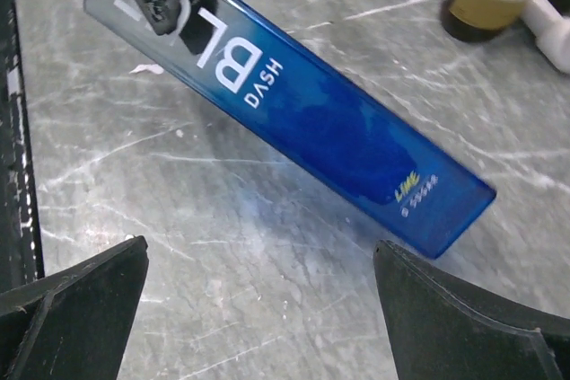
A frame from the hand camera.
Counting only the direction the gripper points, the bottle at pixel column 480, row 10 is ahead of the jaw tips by 11 inches.
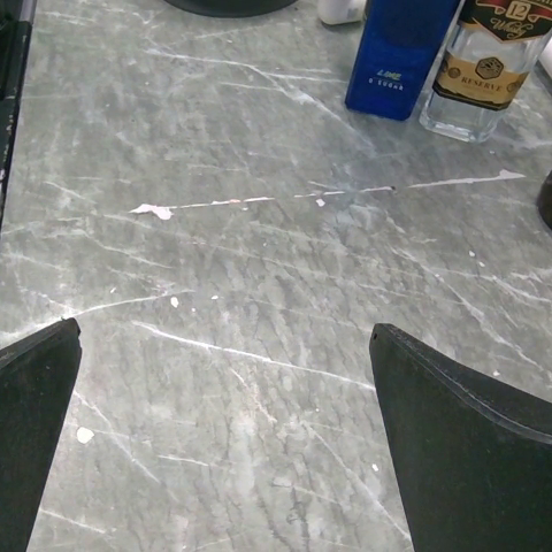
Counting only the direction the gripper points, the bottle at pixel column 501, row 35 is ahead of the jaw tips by 11 inches.
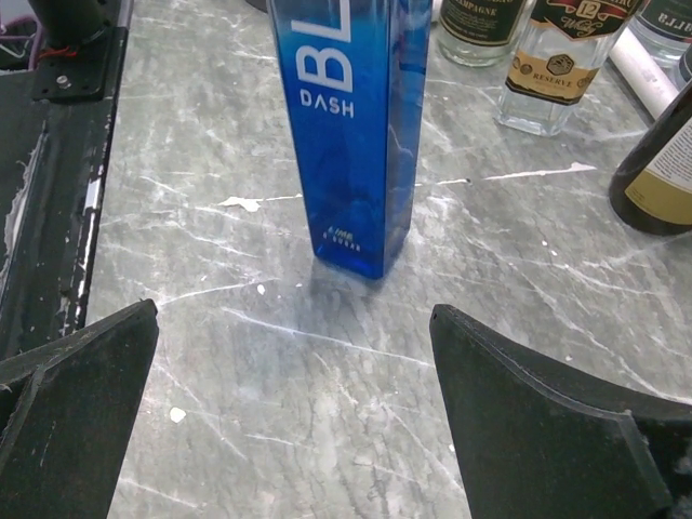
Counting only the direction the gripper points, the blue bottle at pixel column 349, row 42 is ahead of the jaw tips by 5 inches.
